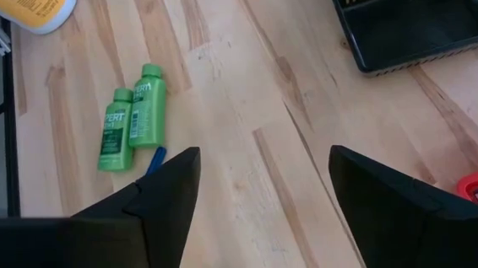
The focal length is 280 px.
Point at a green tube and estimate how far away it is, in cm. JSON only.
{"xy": [116, 152], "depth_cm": 30.1}
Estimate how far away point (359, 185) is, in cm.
9.1
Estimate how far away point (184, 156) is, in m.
0.097
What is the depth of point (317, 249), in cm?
24.2
